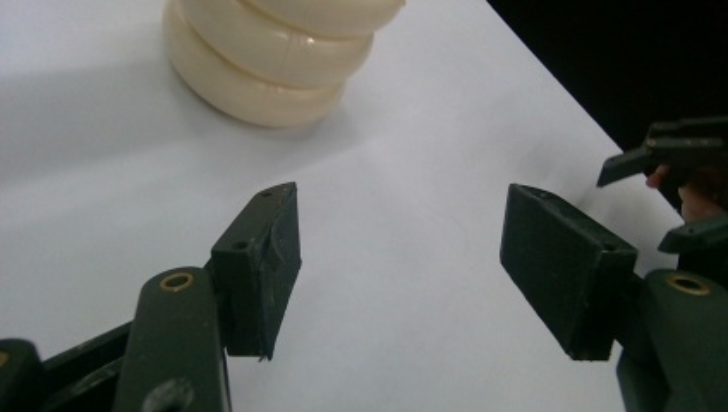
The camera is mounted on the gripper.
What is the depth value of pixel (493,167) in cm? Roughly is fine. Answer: 31 cm
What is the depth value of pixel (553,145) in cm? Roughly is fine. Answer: 39 cm
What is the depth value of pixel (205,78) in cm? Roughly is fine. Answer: 18 cm
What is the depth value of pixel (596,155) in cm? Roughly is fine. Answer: 44 cm
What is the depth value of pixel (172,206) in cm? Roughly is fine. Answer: 16 cm
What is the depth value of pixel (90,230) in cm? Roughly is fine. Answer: 14 cm
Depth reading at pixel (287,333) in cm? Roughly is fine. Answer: 16 cm
